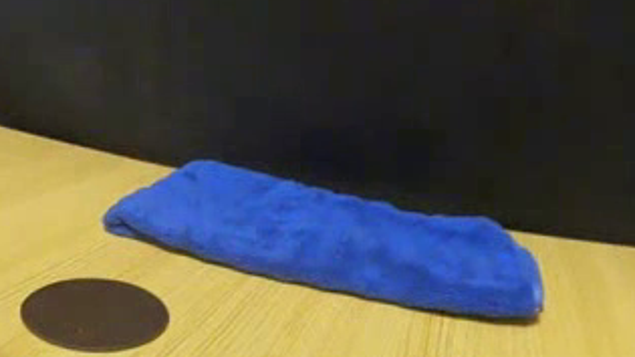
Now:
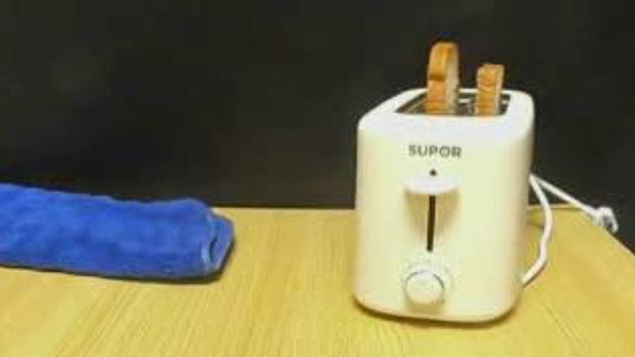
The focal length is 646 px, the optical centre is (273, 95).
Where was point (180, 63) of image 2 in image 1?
[506, 61]
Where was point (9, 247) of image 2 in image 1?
[284, 256]
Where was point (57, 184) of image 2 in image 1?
[317, 179]
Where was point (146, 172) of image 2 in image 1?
[432, 180]
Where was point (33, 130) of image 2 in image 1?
[303, 113]
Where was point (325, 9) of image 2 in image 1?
out of view
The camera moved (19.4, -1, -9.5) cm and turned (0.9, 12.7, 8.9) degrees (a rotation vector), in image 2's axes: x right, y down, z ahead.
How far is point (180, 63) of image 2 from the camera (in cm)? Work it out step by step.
Same point in image 1: (506, 61)
Lens distortion: too large to triangulate
Depth ≈ 75.1 cm
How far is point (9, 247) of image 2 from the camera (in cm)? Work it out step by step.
Same point in image 1: (284, 256)
Lens distortion: too large to triangulate
Depth ≈ 62.7 cm
